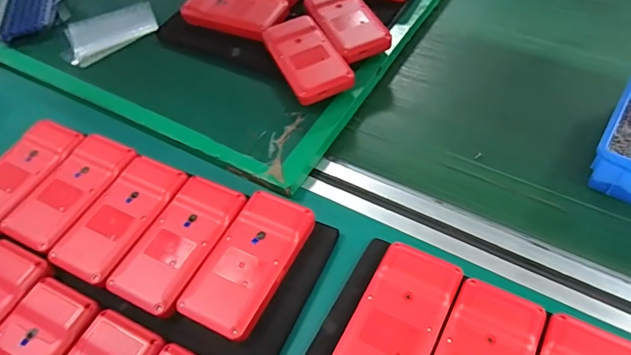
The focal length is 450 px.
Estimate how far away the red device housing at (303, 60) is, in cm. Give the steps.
Edge pixels: (285, 21), (332, 96)
Real span: about 9.5 cm
Span in pixels = sqrt((332 - 285)^2 + (96 - 21)^2) = 89 px
Depth = focal length * real span / span in pixels = 450 * 9.5 / 89 = 48.0 cm
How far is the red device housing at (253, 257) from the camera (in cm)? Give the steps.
Edge pixels: (285, 199), (206, 327)
Real span: about 12.4 cm
Span in pixels = sqrt((285 - 206)^2 + (327 - 199)^2) = 150 px
Depth = focal length * real span / span in pixels = 450 * 12.4 / 150 = 37.2 cm
